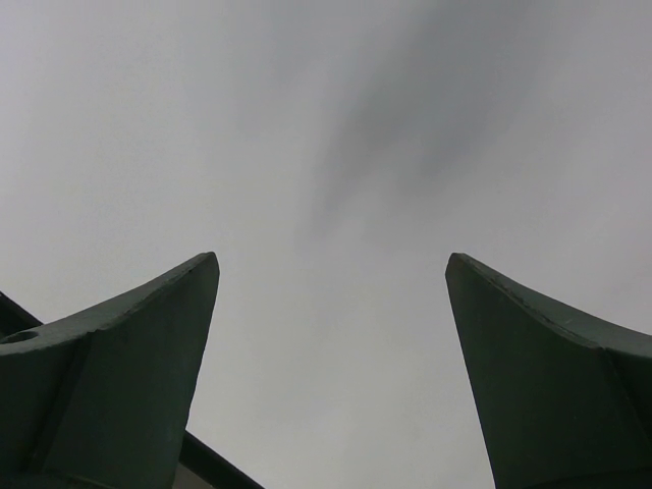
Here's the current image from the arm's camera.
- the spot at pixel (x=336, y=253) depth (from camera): 28.0cm
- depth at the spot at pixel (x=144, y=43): 27.0cm
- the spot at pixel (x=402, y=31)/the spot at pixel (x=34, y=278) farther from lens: the spot at pixel (x=34, y=278)
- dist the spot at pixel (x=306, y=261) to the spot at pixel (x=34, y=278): 23.3cm
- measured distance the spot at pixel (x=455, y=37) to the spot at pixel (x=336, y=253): 15.4cm
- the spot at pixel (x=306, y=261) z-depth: 28.7cm
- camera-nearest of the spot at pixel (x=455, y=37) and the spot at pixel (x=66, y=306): the spot at pixel (x=455, y=37)
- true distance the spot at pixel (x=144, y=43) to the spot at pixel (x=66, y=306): 22.2cm
